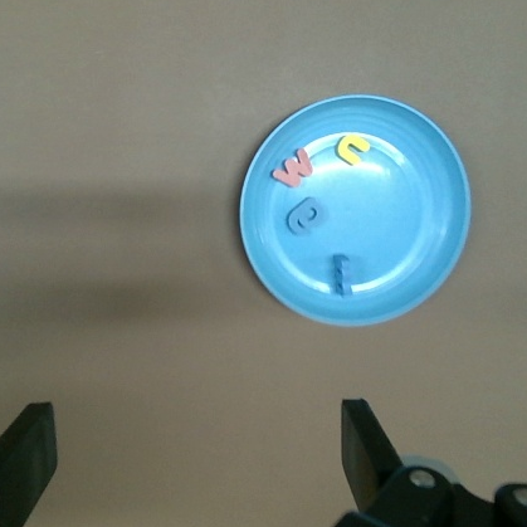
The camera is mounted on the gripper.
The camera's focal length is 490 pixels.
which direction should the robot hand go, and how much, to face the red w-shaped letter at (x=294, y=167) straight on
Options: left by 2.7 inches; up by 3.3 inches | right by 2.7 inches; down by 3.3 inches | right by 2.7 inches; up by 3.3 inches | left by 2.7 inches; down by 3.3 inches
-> right by 2.7 inches; up by 3.3 inches
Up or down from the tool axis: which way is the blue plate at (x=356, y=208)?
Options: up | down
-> up
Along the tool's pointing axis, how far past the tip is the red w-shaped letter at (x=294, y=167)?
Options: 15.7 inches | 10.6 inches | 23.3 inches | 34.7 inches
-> 10.6 inches
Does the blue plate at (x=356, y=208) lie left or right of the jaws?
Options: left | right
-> right
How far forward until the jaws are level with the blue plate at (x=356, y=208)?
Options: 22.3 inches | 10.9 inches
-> 10.9 inches
